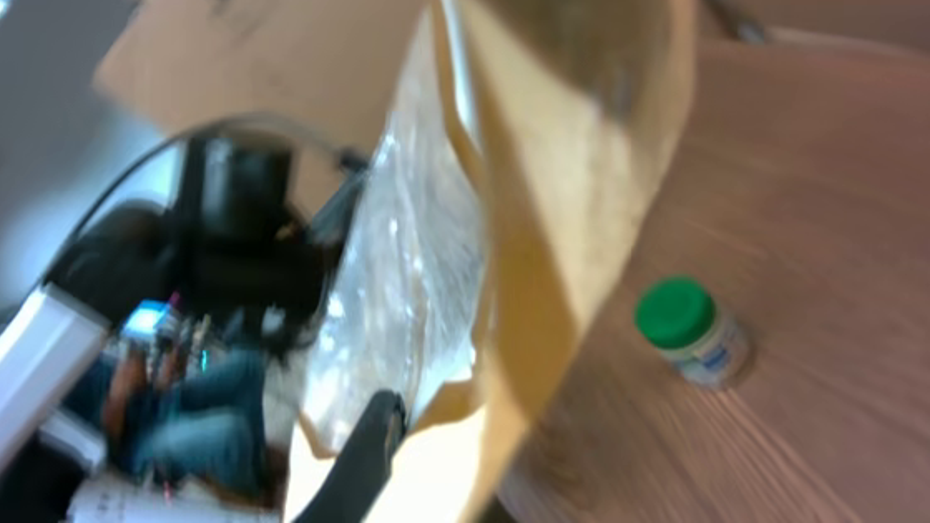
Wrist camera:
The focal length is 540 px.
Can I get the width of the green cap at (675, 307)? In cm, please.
6.3 centimeters.
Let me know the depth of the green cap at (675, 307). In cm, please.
46.1 centimeters.
